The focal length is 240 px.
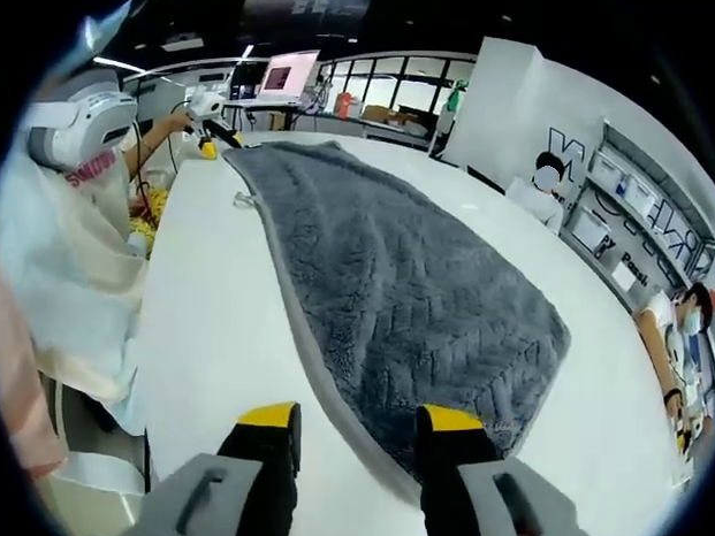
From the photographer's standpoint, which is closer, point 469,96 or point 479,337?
point 479,337

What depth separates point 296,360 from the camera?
0.14m

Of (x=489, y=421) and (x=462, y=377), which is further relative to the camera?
(x=462, y=377)

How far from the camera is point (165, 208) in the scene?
25.0cm

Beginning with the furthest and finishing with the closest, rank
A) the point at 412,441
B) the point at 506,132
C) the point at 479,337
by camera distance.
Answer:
1. the point at 506,132
2. the point at 479,337
3. the point at 412,441

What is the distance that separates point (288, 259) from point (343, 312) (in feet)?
0.26

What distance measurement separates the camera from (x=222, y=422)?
0.10m

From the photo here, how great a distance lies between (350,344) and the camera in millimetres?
154

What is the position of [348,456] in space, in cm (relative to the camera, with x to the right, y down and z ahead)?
(-0.5, 10.1, 10.2)

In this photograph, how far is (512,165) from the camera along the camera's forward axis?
7.343 ft

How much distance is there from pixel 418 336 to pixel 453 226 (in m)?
0.24

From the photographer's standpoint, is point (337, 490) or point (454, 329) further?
point (454, 329)

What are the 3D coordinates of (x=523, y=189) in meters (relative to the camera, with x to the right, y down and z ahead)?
(1.221, -0.620, 1.430)

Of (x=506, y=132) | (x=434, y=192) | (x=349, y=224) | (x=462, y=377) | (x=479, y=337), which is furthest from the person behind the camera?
(x=506, y=132)

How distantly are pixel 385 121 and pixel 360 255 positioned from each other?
3.24 metres

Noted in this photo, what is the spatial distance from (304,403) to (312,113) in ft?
7.92

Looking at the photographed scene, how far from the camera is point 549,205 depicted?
1.30m

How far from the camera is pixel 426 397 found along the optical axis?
131mm

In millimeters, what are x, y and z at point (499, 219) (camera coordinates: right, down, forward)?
(376, -139, 561)

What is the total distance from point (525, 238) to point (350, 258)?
1.721ft

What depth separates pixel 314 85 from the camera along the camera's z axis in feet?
11.60

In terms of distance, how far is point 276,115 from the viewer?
7.578ft

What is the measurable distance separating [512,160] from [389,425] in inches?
121.70
